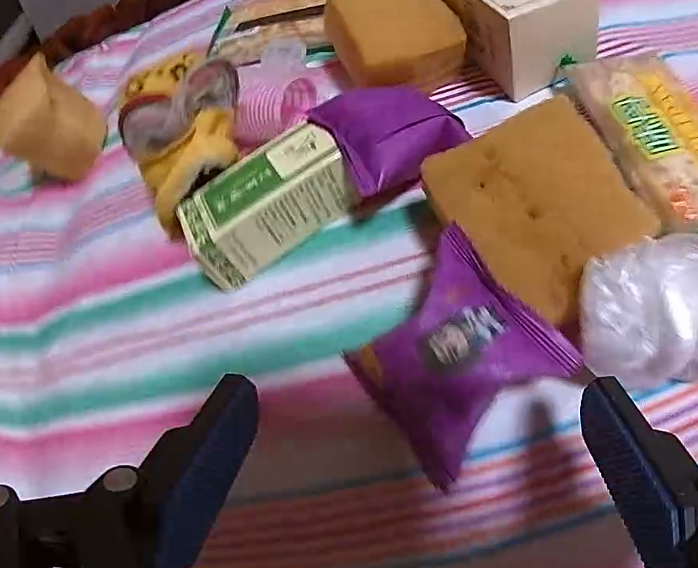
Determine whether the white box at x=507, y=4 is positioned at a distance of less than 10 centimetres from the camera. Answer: no
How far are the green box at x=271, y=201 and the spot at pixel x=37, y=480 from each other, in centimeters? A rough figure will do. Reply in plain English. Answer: Approximately 19 centimetres.
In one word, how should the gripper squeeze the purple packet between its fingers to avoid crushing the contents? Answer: Gently
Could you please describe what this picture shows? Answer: A gripper is positioned above a striped cloth on which purple packets, tan blocks, small boxes, a yellow toy with goggles and other items are laid out.
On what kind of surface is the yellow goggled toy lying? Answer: On a striped cloth
